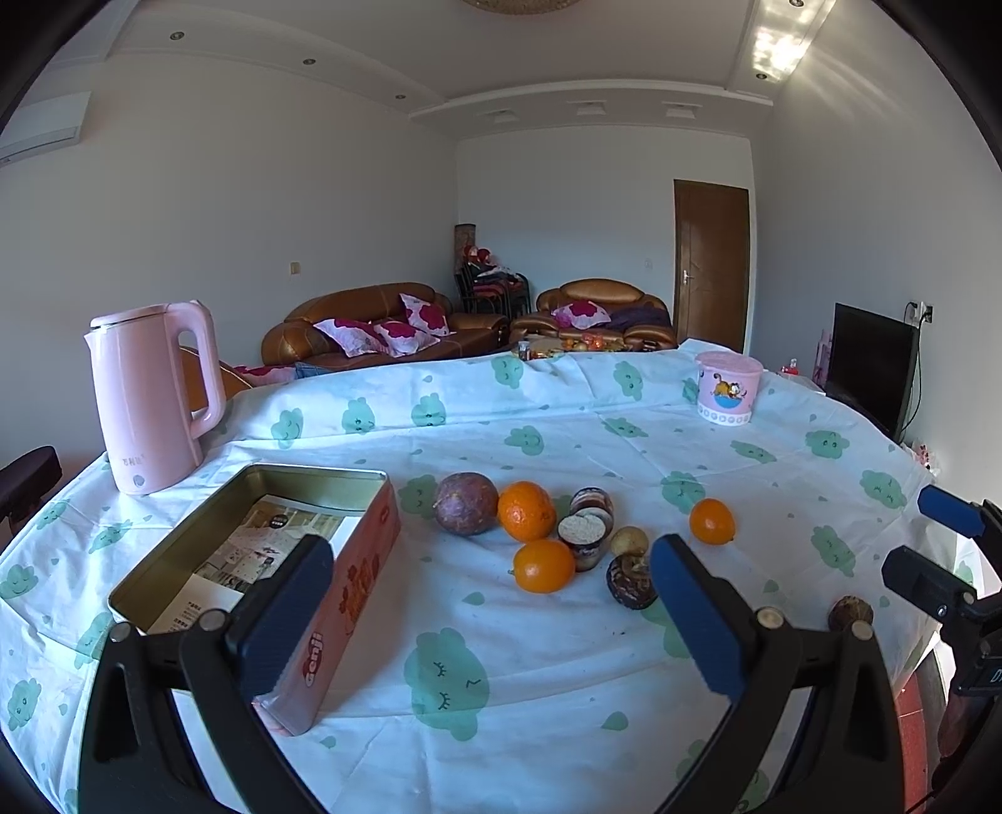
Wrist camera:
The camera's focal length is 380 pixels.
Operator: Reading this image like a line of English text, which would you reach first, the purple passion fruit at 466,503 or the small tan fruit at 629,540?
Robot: The purple passion fruit.
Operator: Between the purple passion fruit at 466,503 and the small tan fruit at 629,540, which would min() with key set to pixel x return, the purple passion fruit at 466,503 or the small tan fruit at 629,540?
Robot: The purple passion fruit.
